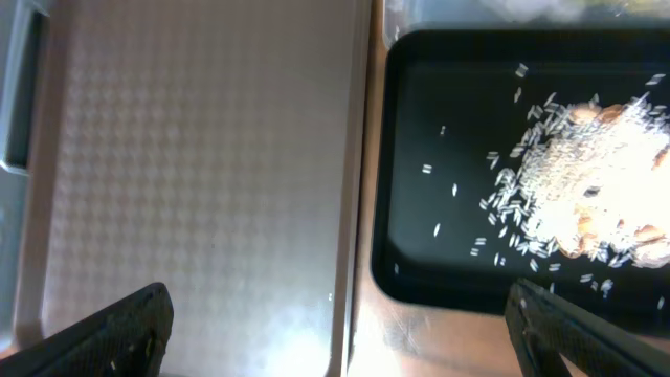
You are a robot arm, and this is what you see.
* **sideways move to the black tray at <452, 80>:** right: 9.3cm
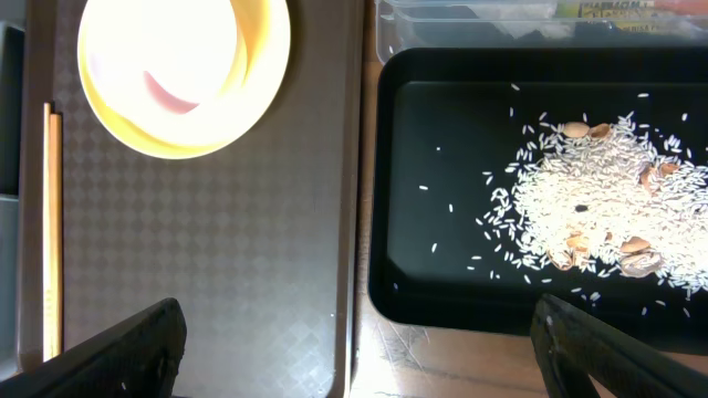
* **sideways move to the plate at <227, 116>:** left: 10.3cm
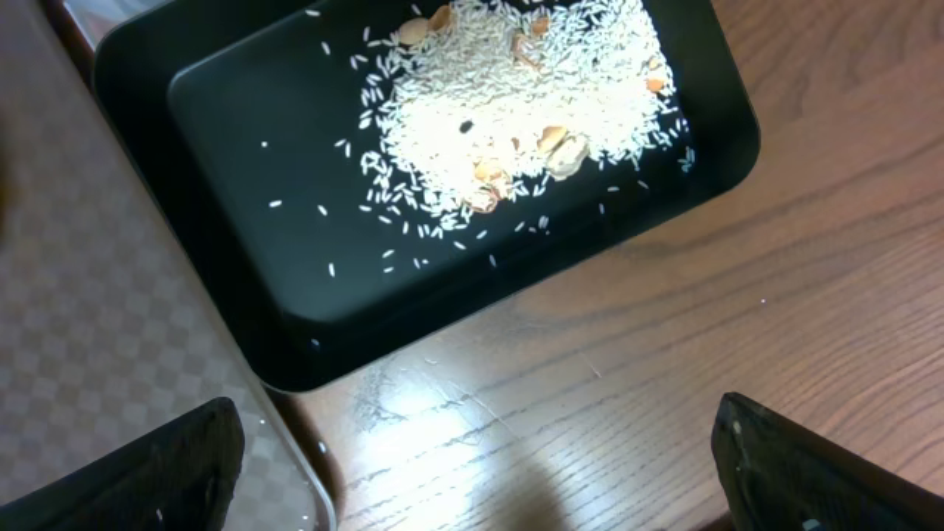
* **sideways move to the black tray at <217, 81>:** left: 13.3cm
